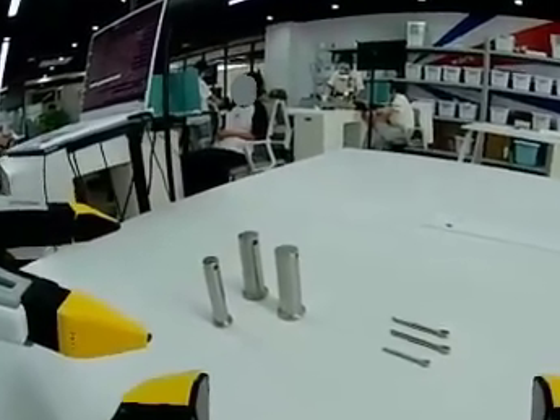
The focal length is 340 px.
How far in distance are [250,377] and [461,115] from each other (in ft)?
17.400

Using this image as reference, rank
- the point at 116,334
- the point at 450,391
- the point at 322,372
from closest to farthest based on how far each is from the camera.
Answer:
the point at 116,334
the point at 450,391
the point at 322,372

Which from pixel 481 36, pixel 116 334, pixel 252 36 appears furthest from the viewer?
pixel 252 36

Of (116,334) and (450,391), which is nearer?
(116,334)

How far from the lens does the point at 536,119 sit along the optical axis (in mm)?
3726

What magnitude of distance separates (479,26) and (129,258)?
229.12 inches

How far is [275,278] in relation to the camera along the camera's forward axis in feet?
1.192

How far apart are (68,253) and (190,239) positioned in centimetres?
19.9

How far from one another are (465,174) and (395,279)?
619mm

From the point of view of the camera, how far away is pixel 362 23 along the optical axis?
530.7 cm

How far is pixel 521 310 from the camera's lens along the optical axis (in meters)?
0.259

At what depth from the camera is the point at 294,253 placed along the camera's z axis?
10.92 inches

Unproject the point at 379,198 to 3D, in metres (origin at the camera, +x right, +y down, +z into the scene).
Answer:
(0.181, -0.022, 0.614)

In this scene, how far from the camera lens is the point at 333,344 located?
25.6cm

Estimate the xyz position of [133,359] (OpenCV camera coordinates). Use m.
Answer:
(-0.126, 0.118, 0.248)

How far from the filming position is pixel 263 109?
2740 millimetres

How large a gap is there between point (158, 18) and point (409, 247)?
0.653 metres

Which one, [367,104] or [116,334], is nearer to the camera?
[116,334]

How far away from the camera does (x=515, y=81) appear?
3.826 m

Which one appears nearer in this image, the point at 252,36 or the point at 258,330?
the point at 258,330

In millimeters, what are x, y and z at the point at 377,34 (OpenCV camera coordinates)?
(1537, -3065, 5231)

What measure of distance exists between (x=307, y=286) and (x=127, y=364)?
0.634ft

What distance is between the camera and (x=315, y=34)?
19.278ft
